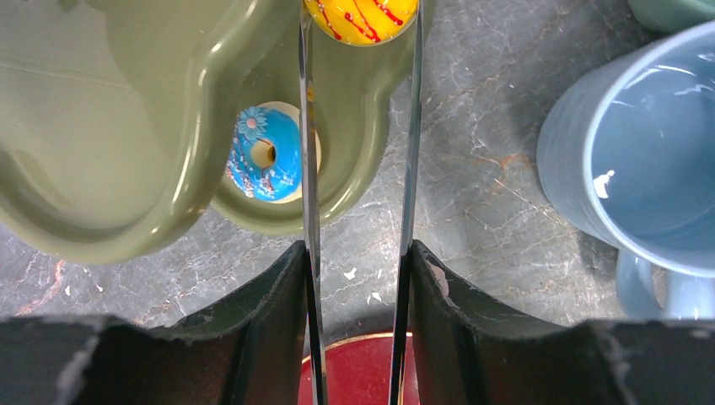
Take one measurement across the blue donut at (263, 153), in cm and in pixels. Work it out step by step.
Physical size ≈ 5.9 cm
Opposite edges: (259, 198), (276, 110)
Apparent size = √((276 - 259)² + (198 - 110)²) = 90 px
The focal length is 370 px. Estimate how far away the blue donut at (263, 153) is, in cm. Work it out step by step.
Distance from the camera = focal length · physical size / apparent size = 370 · 5.9 / 90 = 24.3 cm
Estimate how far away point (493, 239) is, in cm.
23.6
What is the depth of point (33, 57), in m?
0.148
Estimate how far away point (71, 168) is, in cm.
14.9
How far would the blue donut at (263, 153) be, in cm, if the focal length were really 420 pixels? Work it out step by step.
Distance from the camera = focal length · physical size / apparent size = 420 · 5.9 / 90 = 27.5 cm
